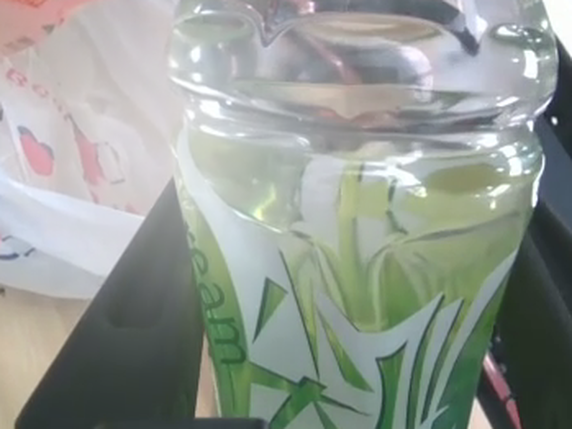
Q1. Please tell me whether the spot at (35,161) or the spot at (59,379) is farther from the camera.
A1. the spot at (35,161)

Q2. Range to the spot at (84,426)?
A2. 6.9 cm

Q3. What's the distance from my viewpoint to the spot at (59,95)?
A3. 40.7 cm

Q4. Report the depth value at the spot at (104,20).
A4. 47.2 cm

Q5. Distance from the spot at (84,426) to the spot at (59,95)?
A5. 38.5 cm

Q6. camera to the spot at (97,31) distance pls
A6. 47.7 cm

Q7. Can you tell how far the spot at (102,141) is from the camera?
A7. 45.2 cm

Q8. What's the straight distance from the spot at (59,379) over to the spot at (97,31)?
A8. 46.3 cm

